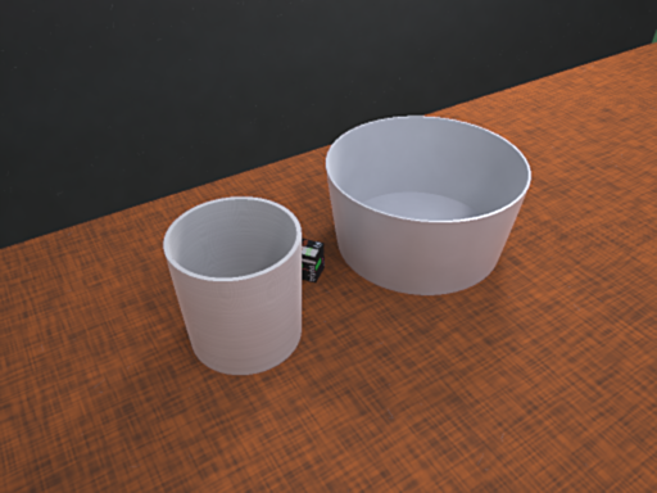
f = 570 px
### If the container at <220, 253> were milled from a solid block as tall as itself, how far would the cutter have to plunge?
Approximately 0.086 m.

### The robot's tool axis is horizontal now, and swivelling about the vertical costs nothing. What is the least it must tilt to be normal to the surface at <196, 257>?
Approximately 2°.

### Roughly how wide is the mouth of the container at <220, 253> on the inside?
Approximately 0.084 m.

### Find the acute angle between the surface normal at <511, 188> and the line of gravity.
Approximately 83°.

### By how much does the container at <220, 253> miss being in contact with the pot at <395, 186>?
Approximately 0.054 m.

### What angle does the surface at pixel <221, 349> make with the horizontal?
Approximately 87°.

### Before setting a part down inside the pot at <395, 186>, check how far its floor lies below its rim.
Approximately 0.077 m.

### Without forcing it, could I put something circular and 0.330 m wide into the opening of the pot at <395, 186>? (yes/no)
No.

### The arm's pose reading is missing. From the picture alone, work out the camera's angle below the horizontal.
Approximately 39°.

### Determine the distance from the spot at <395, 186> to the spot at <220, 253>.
Approximately 0.212 m.

